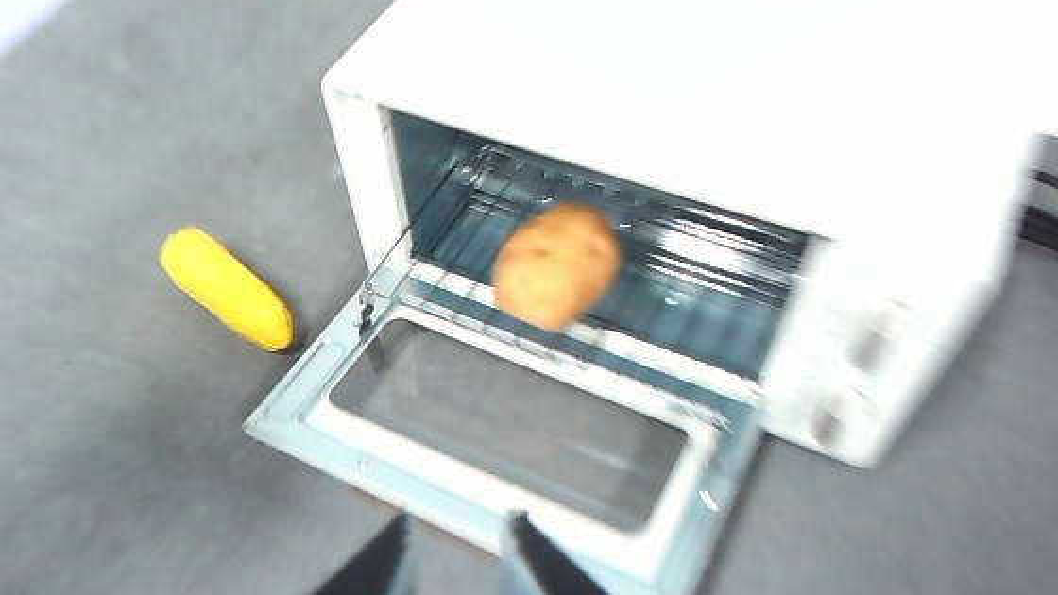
<question>I'd like to know the distance between the potato at (556, 265) and the open oven at (699, 87).</question>
<answer>Approximately 12.0 centimetres</answer>
<question>Jaw opening for the potato at (556, 265)?</question>
<answer>Approximately 7.9 centimetres</answer>
